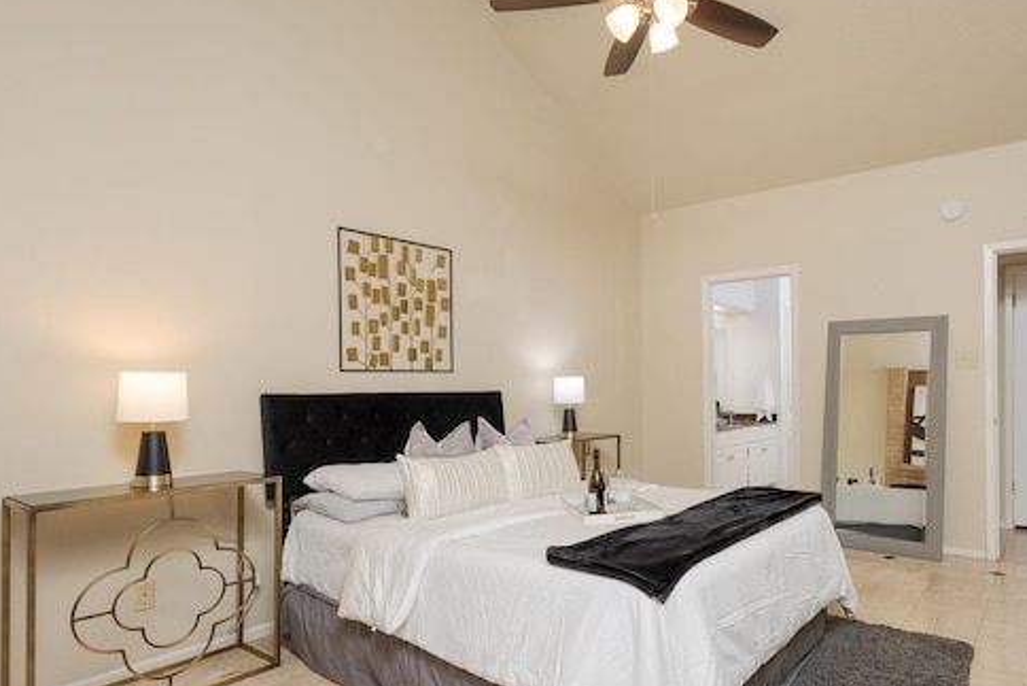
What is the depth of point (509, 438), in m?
3.465
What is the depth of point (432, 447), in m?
3.207
